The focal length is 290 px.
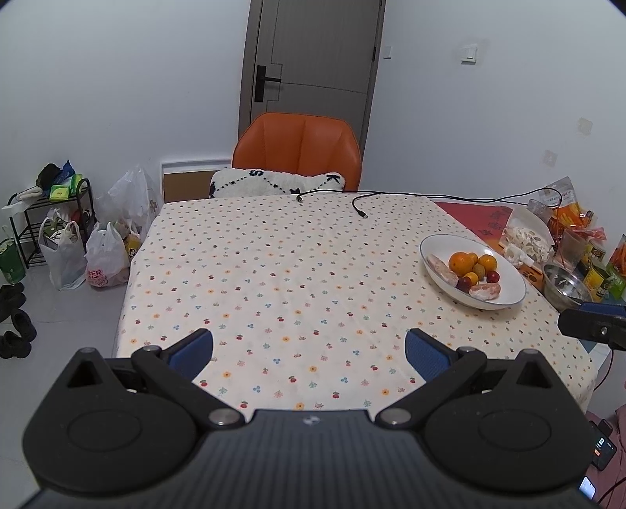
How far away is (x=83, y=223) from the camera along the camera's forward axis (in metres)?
1.357

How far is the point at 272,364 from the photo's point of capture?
28.6 cm

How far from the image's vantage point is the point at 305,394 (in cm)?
26.0

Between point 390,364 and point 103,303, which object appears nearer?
point 390,364

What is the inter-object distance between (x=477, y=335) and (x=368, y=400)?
0.198 m

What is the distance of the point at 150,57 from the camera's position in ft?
3.968

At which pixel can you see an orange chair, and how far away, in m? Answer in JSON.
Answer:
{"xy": [298, 151], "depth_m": 1.077}

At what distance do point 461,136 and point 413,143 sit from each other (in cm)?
36.3

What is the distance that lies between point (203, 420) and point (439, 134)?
154.6 cm

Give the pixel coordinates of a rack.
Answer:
[46,203]

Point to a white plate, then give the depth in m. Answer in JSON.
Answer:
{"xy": [514, 292], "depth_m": 0.404}

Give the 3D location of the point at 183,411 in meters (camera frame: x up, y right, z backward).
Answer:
(-0.037, -0.030, -0.056)

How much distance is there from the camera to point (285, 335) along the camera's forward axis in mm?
323

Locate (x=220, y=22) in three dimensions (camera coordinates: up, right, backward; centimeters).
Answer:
(136.1, -53.6, -123.8)

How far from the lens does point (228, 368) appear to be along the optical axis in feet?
0.895

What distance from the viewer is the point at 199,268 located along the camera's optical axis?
40.4 cm

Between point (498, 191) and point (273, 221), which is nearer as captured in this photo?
point (273, 221)

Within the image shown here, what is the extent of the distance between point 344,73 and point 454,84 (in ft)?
2.628

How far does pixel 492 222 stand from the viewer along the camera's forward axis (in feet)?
2.480

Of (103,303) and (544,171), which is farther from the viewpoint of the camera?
(103,303)
